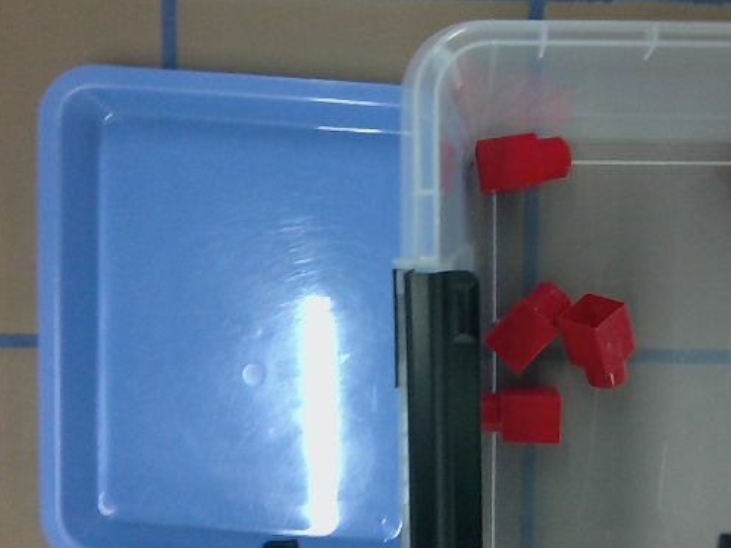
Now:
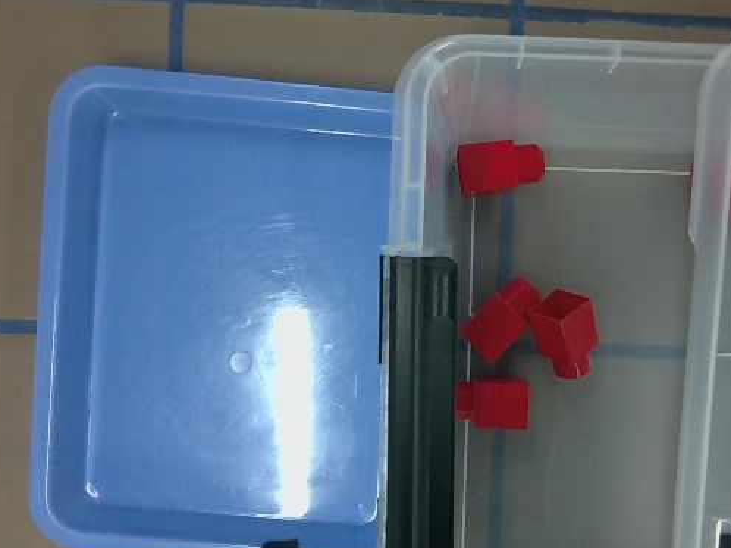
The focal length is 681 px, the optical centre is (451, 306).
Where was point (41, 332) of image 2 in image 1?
[43, 347]
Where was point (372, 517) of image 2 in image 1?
[396, 534]
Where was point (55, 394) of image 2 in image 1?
[63, 411]
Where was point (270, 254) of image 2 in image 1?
[282, 260]
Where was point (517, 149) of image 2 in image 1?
[541, 142]
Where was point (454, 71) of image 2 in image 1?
[468, 62]
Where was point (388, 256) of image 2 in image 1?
[401, 270]
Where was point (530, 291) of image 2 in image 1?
[559, 296]
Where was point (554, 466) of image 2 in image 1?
[586, 479]
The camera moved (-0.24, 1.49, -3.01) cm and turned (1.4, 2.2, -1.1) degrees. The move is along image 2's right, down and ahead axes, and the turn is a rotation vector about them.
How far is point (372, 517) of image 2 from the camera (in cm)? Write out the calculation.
Match in image 1: (396, 534)
Lens distortion: small
Corrected for the turn = (396, 534) rotated by (-1.4, -2.2, 1.1) degrees = (364, 552)
Parallax in y = 552 - 517 = 35 px
Pixels from centre = 552 - 306 = 246 px
Depth = (focal length * move down - pixels from centre * move ahead) / parallax = (681 * 1.49 - 246 * (-3.01)) / 35 = (1014.69 - (-740.46)) / 35 = 1755.15 / 35 = 50.1 cm
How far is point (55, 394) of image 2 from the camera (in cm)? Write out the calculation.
Match in image 1: (63, 411)
Lens distortion: small
Corrected for the turn = (63, 411) rotated by (-1.4, -2.2, 1.1) degrees = (24, 423)
Parallax in x = 24 - 55 = -31 px
Pixels from centre = 24 - 451 = -427 px
Depth = (focal length * move right - pixels from centre * move ahead) / parallax = (681 * (-0.24) - (-427) * (-3.01)) / (-31) = (-163.44 - 1285.27) / (-31) = -1448.71 / (-31) = 46.7 cm
